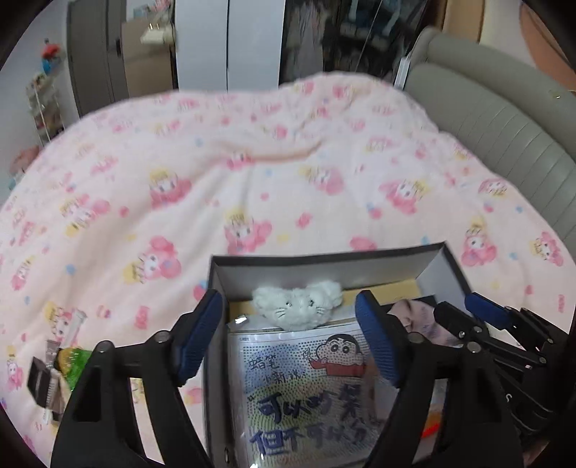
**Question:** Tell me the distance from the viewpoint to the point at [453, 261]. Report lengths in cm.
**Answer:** The camera is 22 centimeters from the point at [453, 261].

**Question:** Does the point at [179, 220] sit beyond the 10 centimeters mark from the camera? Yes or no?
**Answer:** yes

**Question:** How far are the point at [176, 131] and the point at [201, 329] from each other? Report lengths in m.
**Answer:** My estimate is 0.60 meters.

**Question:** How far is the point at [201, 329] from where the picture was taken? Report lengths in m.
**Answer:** 0.09 meters or so.

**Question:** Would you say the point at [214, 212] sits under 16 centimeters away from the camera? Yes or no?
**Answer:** no

